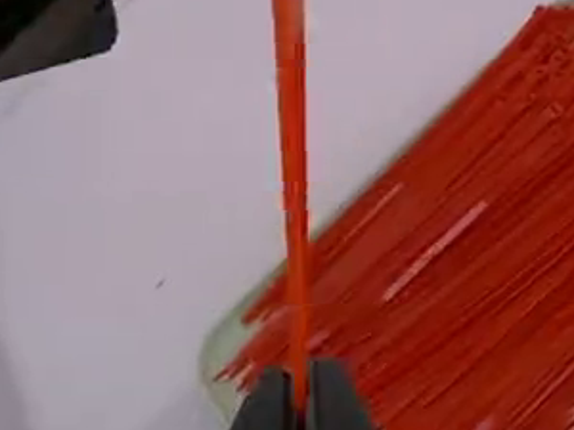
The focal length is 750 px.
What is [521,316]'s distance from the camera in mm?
421

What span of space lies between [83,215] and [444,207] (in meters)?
0.33

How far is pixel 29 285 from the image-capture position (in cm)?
64.3

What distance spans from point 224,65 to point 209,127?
69mm

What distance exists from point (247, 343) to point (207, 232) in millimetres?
105

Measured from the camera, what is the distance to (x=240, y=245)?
55.4cm

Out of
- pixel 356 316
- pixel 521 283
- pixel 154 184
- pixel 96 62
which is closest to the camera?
pixel 521 283

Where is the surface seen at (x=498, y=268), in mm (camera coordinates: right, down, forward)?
(123, 31, 443)

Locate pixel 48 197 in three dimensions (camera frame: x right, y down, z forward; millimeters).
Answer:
(-217, -17, 690)

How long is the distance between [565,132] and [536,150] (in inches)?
0.81

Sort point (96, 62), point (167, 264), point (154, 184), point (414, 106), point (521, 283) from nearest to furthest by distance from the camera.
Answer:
point (521, 283) → point (414, 106) → point (167, 264) → point (154, 184) → point (96, 62)

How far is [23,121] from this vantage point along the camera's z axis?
77.7 cm

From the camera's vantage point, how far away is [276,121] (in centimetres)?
60.2

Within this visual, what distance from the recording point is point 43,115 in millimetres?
766

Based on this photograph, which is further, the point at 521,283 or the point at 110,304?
the point at 110,304

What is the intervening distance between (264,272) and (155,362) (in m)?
0.10

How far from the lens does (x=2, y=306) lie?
2.115 ft

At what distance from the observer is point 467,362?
0.42m

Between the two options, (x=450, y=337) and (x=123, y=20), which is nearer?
(x=450, y=337)

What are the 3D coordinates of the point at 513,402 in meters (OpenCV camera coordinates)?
(0.119, 0.097, 0.403)

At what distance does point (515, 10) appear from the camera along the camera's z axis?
1.776 ft

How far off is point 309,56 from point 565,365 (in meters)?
0.33

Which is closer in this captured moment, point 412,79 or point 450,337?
point 450,337
